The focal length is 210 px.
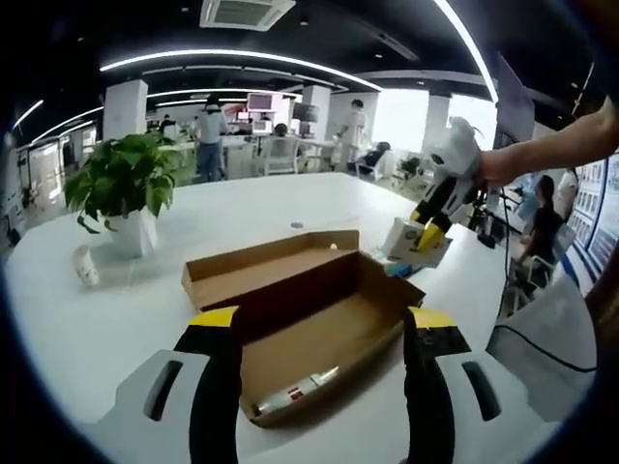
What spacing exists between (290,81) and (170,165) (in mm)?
6958

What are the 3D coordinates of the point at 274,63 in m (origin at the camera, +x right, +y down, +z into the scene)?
(-1.098, -4.018, 3.863)

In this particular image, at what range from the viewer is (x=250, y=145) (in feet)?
9.531

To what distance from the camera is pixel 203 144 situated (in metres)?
2.218

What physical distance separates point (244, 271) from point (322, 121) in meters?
6.897

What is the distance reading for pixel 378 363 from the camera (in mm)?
251

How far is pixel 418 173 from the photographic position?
4.254 meters

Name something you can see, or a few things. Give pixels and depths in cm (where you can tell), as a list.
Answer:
- brown cardboard shoe box [290,290]: 30.1 cm
- potted plant [121,180]
- small cup [86,265]
- small white tube [290,394]: 17.9 cm

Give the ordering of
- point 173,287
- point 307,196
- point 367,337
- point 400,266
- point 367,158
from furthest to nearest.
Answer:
1. point 367,158
2. point 307,196
3. point 400,266
4. point 173,287
5. point 367,337

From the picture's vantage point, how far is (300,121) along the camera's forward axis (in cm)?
356.3

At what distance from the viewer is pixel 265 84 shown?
18.337 ft

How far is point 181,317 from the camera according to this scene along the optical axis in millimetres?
270

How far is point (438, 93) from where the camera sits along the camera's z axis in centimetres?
374.3

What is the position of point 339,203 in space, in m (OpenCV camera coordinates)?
(0.089, -0.087, 0.838)

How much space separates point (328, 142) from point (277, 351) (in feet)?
14.052

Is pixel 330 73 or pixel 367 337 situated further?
pixel 330 73

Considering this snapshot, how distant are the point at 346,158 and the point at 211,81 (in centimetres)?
491.9

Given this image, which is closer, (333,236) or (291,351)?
(291,351)
